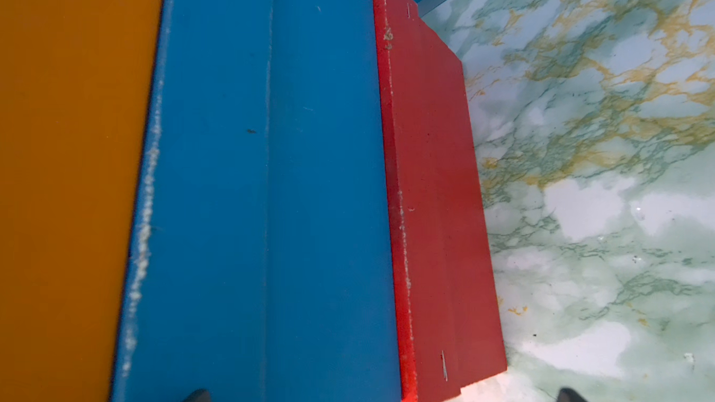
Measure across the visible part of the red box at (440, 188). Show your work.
Physical size ≈ 23.5 cm
Opposite edges: (430, 28), (453, 396)
Size in the image = √((453 - 430)² + (396 - 28)²) = 369 px
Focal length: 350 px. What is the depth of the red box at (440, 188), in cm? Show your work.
Depth = focal length · physical size / size in the image = 350 · 23.5 / 369 = 22.3 cm
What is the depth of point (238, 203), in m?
0.122
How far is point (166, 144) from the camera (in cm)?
10.8
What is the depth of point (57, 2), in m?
0.097
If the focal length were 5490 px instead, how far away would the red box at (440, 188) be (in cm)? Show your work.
Depth = focal length · physical size / size in the image = 5490 · 23.5 / 369 = 349.6 cm
